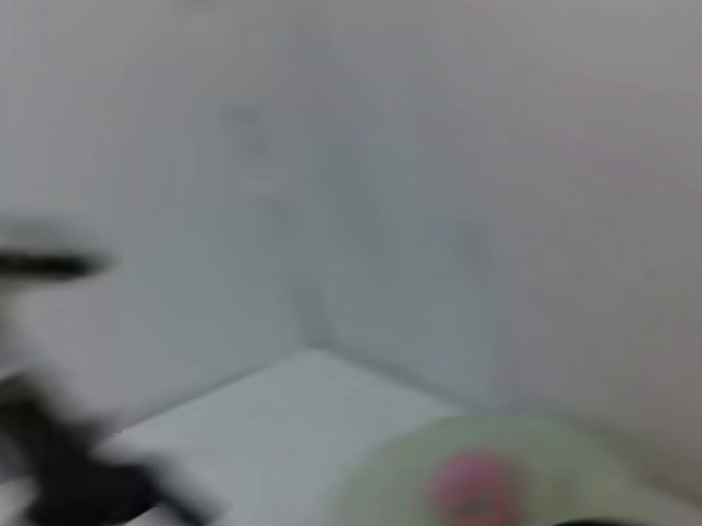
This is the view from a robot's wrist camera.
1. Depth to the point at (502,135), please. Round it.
55cm
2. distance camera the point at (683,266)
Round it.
46cm
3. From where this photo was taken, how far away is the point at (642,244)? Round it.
48cm
